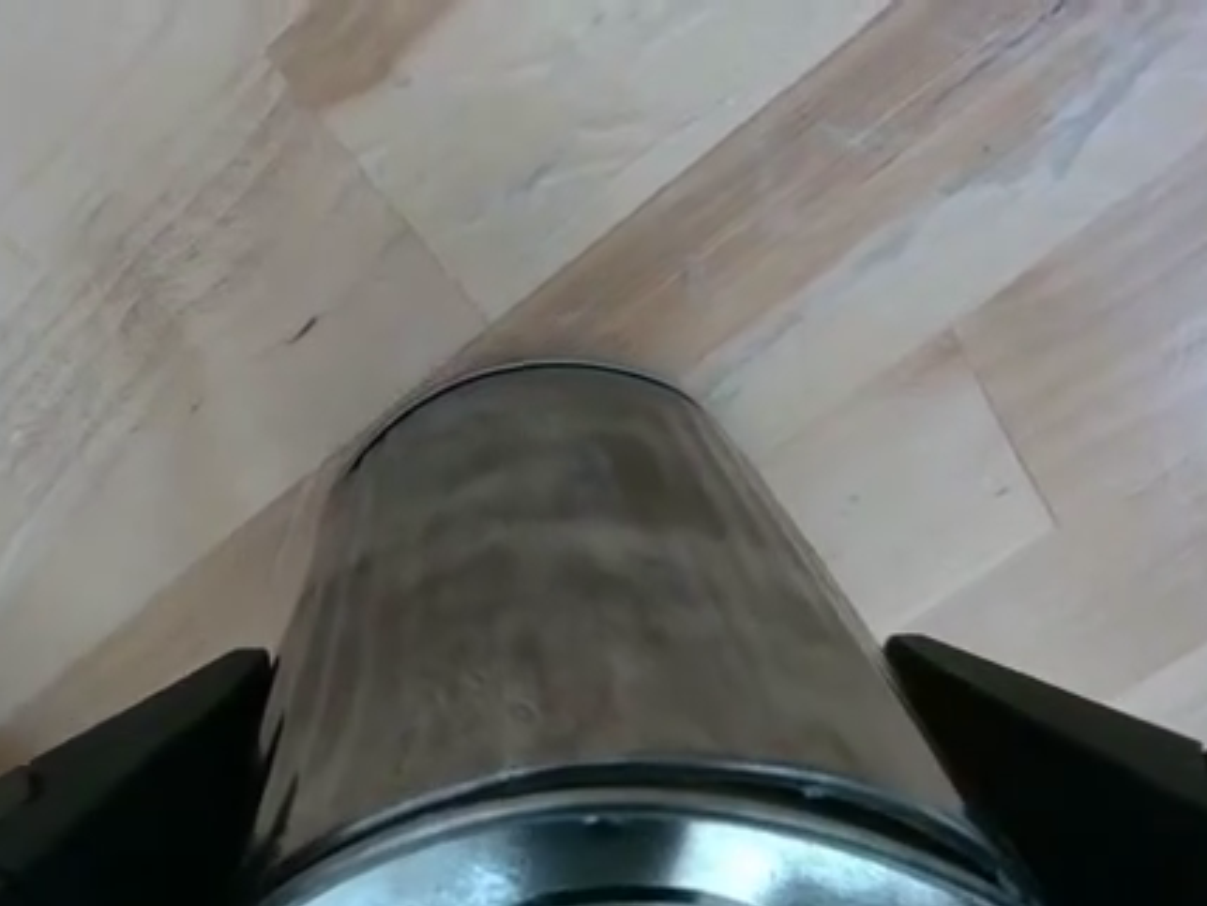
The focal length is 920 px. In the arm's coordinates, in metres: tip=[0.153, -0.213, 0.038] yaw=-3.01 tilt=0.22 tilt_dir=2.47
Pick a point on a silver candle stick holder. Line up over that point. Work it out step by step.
Silver candle stick holder: pixel (580, 620)
Spot straight below the gripper: (506, 501)
Gap right in the image ≈ -0.004 m
Gap up in the image ≈ 0.022 m (measured in the arm's xy plane; from this camera angle, the point appears below the landing spot)
Image right, in the arm's axes = (cos(yaw), sin(yaw)) = (cos(-3.01), sin(-3.01)) = (-0.991, -0.131)
Image up, in the arm's axes = (-sin(yaw), cos(yaw)) = (0.131, -0.991)
Move = gap right × image right + gap up × image up = -0.004 × (-0.991, -0.131) + 0.022 × (0.131, -0.991) = (0.007, -0.021) m
Goal = tip + move = (0.153, -0.213) + (0.007, -0.021) = (0.160, -0.234) m
Length of the move = √(0.007² + (-0.021)²) = 0.022 m
Already lined up (within 0.02 m)? 0.022 ≥ 0.02, so no
